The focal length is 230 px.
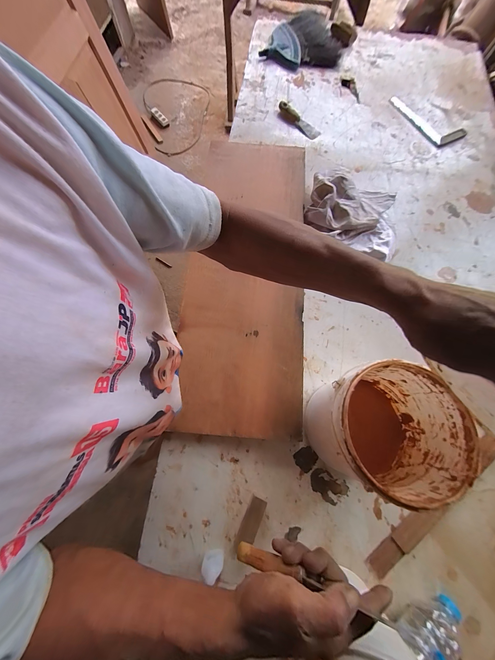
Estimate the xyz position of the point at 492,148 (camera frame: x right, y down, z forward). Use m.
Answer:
(0.760, -0.563, 0.715)

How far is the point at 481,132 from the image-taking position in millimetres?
732

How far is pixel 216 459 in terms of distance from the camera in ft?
1.500

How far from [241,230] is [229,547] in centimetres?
53.2

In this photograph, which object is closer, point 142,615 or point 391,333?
point 142,615

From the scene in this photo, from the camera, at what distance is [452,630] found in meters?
0.355

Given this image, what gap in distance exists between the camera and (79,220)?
0.175 m

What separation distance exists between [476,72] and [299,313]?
3.873 feet

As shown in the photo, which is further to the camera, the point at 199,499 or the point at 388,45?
the point at 388,45

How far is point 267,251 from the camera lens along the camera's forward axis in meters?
0.275

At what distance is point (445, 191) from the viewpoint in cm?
66.1

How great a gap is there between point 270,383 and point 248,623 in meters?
0.317

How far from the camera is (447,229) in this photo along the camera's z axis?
24.62 inches

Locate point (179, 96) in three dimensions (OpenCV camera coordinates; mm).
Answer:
(-580, -1993, 1962)

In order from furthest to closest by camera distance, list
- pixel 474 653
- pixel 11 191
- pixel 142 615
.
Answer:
pixel 474 653 → pixel 142 615 → pixel 11 191

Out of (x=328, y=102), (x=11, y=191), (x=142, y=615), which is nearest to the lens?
(x=11, y=191)

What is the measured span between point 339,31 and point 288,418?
1.319 meters

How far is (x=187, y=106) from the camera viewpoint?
76.20 inches

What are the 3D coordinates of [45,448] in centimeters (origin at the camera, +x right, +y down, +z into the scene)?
(-14.6, 8.6, 16.6)

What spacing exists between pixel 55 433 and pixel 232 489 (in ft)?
1.231

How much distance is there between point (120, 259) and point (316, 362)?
1.402 ft

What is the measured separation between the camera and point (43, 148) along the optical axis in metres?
0.144

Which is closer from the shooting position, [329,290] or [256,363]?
[329,290]
